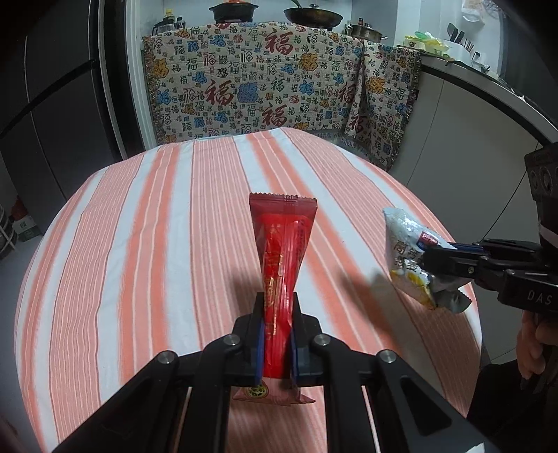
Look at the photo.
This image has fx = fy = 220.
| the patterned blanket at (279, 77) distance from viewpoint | 70.5 centimetres |
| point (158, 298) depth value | 17.0 centimetres |
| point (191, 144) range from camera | 36.2 centimetres |
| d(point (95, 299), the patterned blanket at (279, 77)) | 95.4 centimetres |
